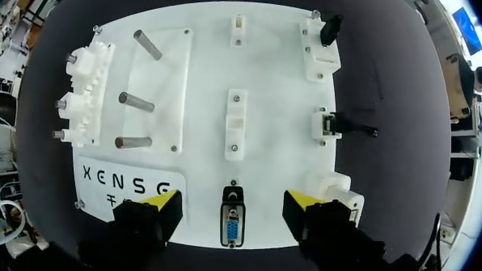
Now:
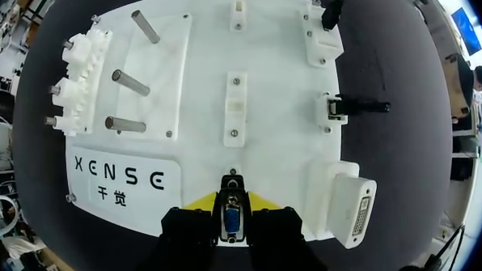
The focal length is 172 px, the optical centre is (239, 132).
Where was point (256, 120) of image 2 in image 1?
[255, 135]
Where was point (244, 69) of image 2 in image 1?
[244, 86]
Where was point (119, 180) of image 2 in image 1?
[127, 189]
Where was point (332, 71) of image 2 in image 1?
[330, 86]
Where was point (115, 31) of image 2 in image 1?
[117, 43]
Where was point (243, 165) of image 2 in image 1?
[243, 176]
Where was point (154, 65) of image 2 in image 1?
[158, 82]
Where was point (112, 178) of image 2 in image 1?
[121, 187]
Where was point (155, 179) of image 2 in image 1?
[162, 189]
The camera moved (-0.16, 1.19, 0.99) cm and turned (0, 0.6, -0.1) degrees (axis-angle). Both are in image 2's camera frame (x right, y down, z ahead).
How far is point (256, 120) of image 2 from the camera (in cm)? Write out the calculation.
In image 1: (255, 135)
Lens distortion: small
Corrected for the turn = (255, 135) rotated by (0, -0.6, 0.1) degrees = (253, 135)
Shift in y = 135 − 120 = 15 px
Pixels from centre = 135 − 132 = 3 px
Depth = (focal length × move down − pixels from centre × move ahead) ÷ shift = (172 × 1.19 − 3 × 0.99) ÷ 15 = (204.68 − 2.97) ÷ 15 = 201.71 ÷ 15 = 13.4 cm
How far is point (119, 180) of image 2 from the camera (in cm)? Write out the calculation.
In image 1: (127, 189)
Lens distortion: too large to triangulate
Estimated depth ≈ 12.3 cm
